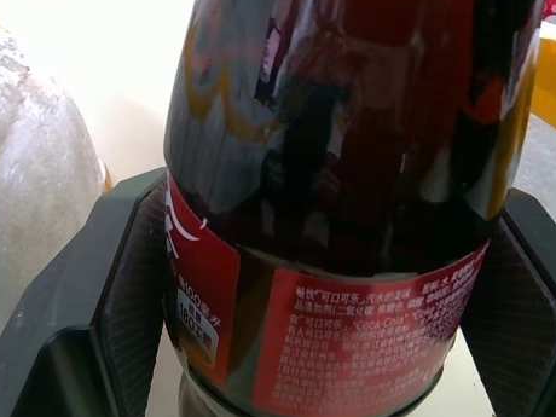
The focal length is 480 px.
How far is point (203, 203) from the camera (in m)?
0.06
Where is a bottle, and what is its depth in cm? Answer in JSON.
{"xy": [369, 197], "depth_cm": 5.5}
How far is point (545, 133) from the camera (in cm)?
11.2
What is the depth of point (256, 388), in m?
0.07
